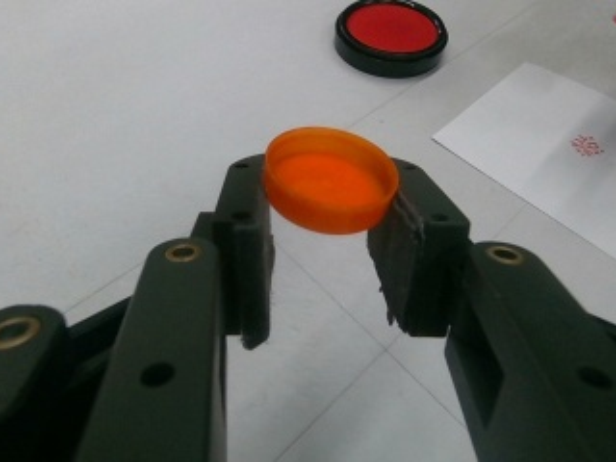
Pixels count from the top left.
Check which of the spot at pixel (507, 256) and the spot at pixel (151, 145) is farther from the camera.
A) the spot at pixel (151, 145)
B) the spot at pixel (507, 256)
A)

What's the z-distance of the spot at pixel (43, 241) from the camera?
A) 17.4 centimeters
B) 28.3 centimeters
A)

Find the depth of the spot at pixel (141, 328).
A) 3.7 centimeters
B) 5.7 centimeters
B)

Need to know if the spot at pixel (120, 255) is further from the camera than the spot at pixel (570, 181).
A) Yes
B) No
B)

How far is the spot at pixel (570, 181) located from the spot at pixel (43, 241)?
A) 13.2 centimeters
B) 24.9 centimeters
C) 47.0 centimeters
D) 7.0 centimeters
B)

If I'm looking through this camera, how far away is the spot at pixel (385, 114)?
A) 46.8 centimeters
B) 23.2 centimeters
B)

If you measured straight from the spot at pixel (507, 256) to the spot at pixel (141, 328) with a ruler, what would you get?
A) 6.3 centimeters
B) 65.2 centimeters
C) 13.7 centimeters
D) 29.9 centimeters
A)

